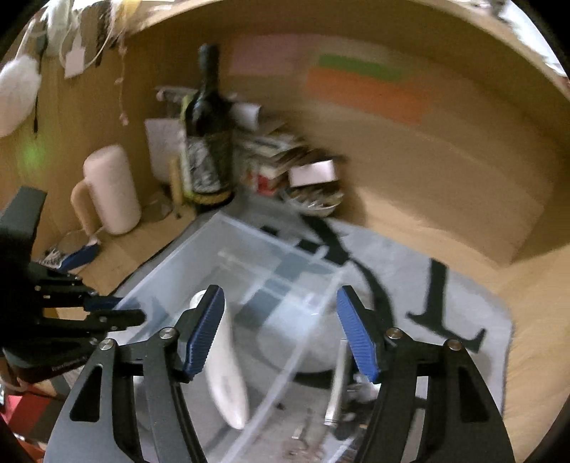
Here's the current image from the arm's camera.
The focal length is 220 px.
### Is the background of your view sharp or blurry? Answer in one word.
Blurry

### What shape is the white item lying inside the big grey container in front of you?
It is long and narrow with rounded ends.

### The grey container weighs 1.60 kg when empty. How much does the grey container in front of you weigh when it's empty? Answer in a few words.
1.60 kg

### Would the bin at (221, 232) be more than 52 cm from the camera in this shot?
No

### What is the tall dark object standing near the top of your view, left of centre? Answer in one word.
Bottle

